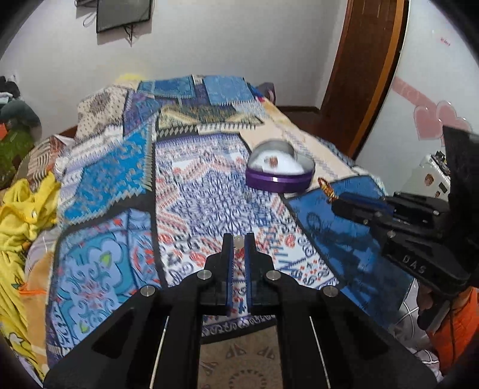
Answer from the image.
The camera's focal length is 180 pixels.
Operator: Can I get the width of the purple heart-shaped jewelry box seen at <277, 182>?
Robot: It's about 0.094 m across.
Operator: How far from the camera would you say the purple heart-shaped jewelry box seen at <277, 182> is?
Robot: Approximately 0.240 m.
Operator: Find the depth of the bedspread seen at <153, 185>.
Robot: I'd estimate 0.229 m.
